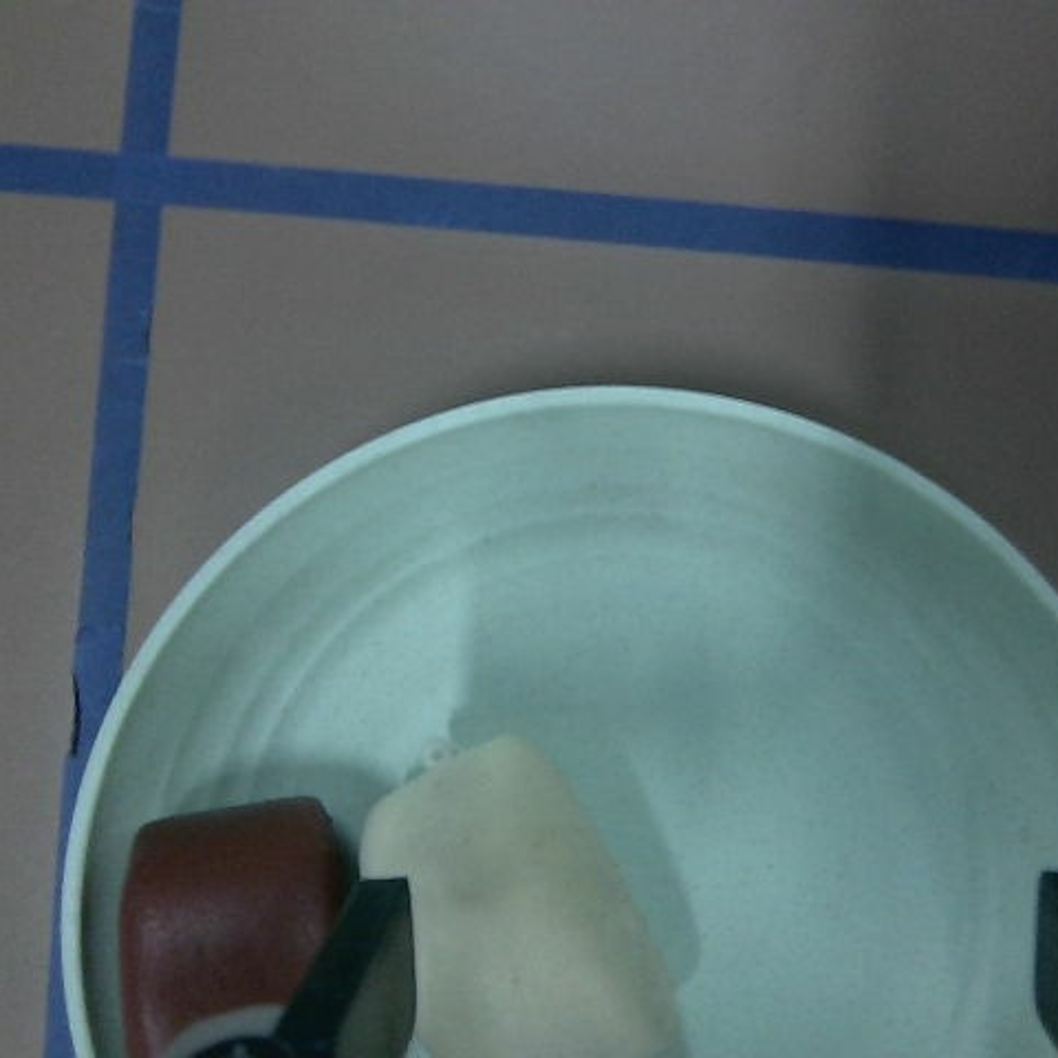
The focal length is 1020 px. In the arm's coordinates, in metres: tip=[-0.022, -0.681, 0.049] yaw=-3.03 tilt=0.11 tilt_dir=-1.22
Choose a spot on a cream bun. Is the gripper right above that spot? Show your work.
Cream bun: pixel (521, 918)
Going straight down, the gripper lands at: (707, 822)
Error right in the picture ≈ -0.036 m
Error up in the picture ≈ -0.019 m
Picture right, in the arm's axes = (cos(yaw), sin(yaw)) = (cos(-3.03), sin(-3.03)) = (-0.994, -0.111)
Picture up, in the arm's axes = (-sin(yaw), cos(yaw)) = (0.111, -0.994)
Move = error right × picture right + error up × picture up = -0.036 × (-0.994, -0.111) + (-0.019) × (0.111, -0.994) = (0.034, 0.023) m
Target = tip + move = (-0.022, -0.681) + (0.034, 0.023) = (0.012, -0.658) m
Length of the move = √(0.034² + 0.023²) = 0.041 m
Lined up (within 0.02 m)? 0.041 ≥ 0.02, so no
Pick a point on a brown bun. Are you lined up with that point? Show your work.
Brown bun: pixel (223, 918)
Going straight down, the gripper lands at: (707, 822)
Error right in the picture ≈ -0.082 m
Error up in the picture ≈ -0.007 m
Picture right, in the arm's axes = (cos(yaw), sin(yaw)) = (cos(-3.03), sin(-3.03)) = (-0.994, -0.111)
Picture up, in the arm's axes = (-sin(yaw), cos(yaw)) = (0.111, -0.994)
Move = error right × picture right + error up × picture up = -0.082 × (-0.994, -0.111) + (-0.007) × (0.111, -0.994) = (0.081, 0.016) m
Target = tip + move = (-0.022, -0.681) + (0.081, 0.016) = (0.059, -0.665) m
Length of the move = √(0.081² + 0.016²) = 0.083 m
Lined up (within 0.02 m)? 0.083 ≥ 0.02, so no
